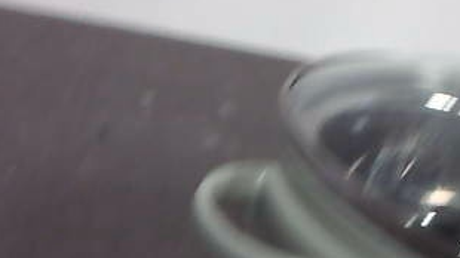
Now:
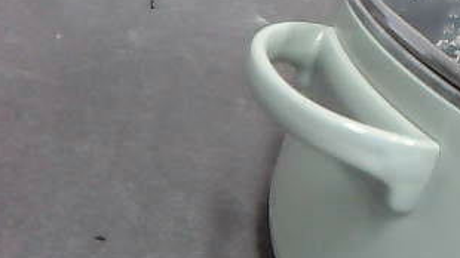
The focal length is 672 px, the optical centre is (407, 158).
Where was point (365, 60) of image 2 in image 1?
[305, 199]
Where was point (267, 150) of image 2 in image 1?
out of view
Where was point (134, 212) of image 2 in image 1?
out of view
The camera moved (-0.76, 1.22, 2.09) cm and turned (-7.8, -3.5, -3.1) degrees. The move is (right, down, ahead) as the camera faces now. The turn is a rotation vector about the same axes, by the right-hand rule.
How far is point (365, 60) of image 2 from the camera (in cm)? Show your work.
Same point in image 1: (305, 199)
Lens distortion: small
Without the rotation = (305, 199) rotated by (7.8, 3.5, 3.1) degrees = (347, 103)
Disparity in y = 103 - 60 = 43 px
Pixels from centre = 103 - 158 = -55 px
Depth = (focal length * move down - pixels from centre * move ahead) / disparity = (672 * 1.22 - (-55) * 2.09) / 43 = (819.84 - (-114.95)) / 43 = 934.79 / 43 = 21.7 cm
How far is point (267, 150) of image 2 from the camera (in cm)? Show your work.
Same point in image 1: out of view, so can't triangulate
Depth: about 37.1 cm
